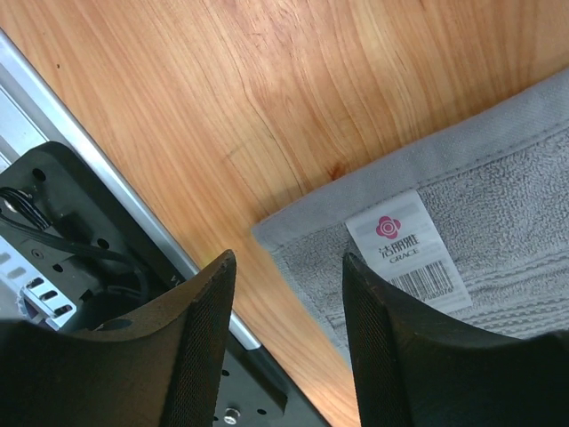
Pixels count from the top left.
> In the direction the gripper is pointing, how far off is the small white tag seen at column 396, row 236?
approximately 0.6 cm
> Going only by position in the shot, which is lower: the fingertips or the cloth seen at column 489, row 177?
the fingertips
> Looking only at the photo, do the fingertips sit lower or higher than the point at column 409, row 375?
higher
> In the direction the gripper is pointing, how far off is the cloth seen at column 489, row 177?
approximately 0.9 cm
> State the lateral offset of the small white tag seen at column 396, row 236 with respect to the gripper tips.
right: 4.5 cm
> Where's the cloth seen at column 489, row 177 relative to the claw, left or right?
right
